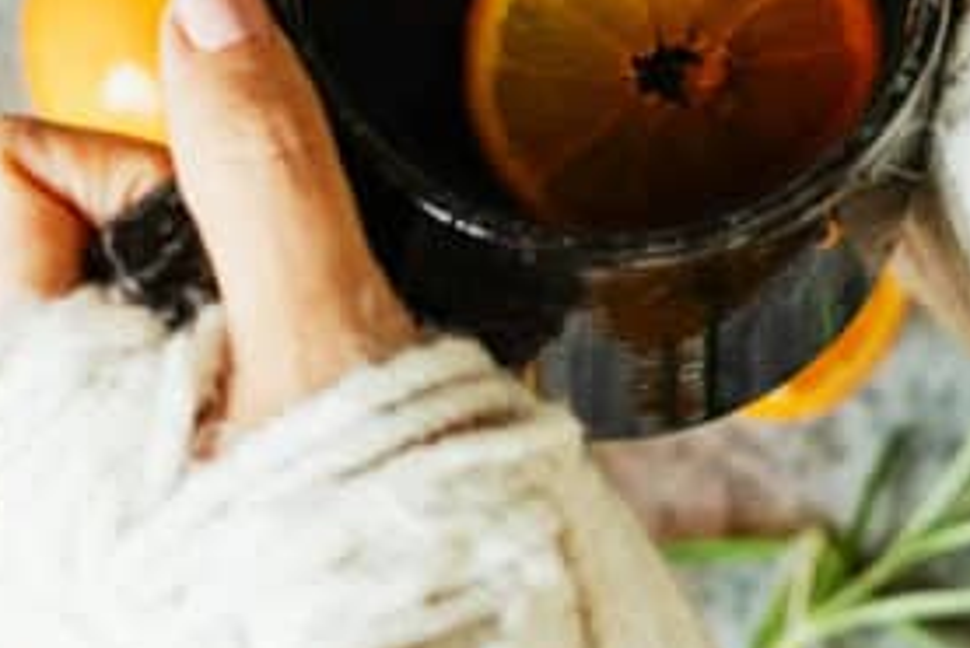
- So which is further, the dark glass container or point (814, 471)?
A. the dark glass container
B. point (814, 471)
- B
- How far away does the orange slice located at (667, 47) sit from the point where this was shot?
A. 0.121m
B. 0.516m
C. 0.249m
D. 1.067m
- B
- how far the orange slice located at (667, 47) from the dark glass container located at (663, 278)
A. 0.156m
B. 0.034m
C. 0.073m
- B
- Depth reading at point (292, 47)?
A. 0.946m
B. 0.506m
- B
- Guess how far point (26, 288) is from the lens.
A. 0.519m
B. 0.962m
C. 1.782m
- A
